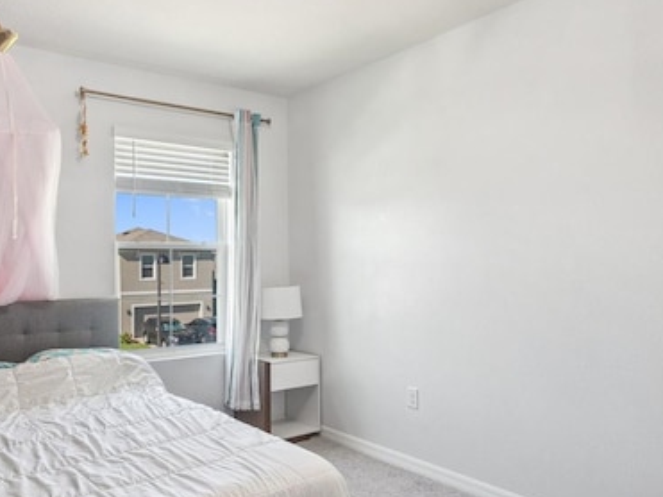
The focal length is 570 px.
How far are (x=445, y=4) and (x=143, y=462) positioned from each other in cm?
249

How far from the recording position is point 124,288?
351cm

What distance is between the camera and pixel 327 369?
3.99m

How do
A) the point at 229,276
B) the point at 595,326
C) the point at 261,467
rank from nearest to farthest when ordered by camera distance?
the point at 261,467
the point at 595,326
the point at 229,276

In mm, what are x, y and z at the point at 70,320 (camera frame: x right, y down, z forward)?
(-1492, 413, 3087)

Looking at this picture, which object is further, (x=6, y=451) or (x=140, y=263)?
(x=140, y=263)

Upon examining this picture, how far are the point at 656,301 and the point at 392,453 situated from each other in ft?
5.70

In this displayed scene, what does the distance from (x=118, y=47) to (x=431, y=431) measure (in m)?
2.83

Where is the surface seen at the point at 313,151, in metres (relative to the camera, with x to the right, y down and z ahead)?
(-0.14, -0.69, 4.13)

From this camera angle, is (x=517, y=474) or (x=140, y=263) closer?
(x=517, y=474)

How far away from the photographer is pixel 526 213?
2.92m

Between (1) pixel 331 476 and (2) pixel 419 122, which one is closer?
(1) pixel 331 476

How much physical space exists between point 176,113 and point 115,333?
1.50 m

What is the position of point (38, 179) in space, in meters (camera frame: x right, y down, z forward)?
(-1.48, -0.35, 2.74)

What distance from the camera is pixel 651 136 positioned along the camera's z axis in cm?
251

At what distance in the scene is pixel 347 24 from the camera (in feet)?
10.1

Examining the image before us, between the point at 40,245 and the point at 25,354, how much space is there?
63 centimetres

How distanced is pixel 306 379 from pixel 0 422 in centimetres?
217

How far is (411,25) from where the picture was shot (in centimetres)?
315

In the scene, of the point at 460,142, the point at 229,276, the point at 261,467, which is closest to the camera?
the point at 261,467

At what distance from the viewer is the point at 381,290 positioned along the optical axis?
361 centimetres

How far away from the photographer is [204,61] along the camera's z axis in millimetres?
3492

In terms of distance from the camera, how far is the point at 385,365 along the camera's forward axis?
11.8ft
